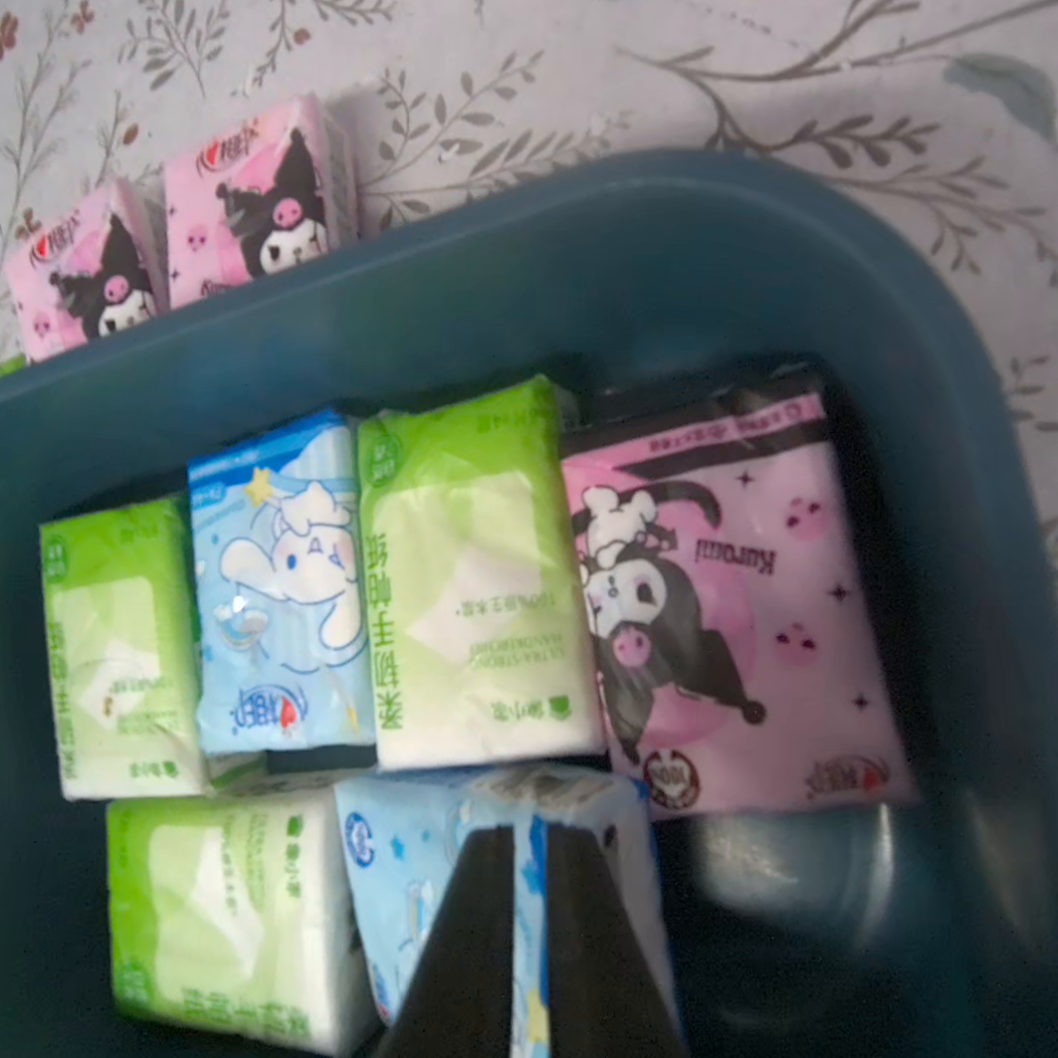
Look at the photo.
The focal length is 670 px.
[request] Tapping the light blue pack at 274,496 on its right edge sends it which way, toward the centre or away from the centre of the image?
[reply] away from the centre
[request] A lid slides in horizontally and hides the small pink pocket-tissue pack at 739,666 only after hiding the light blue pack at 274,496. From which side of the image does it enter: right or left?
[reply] left
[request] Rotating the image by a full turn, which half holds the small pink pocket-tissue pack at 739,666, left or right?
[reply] right
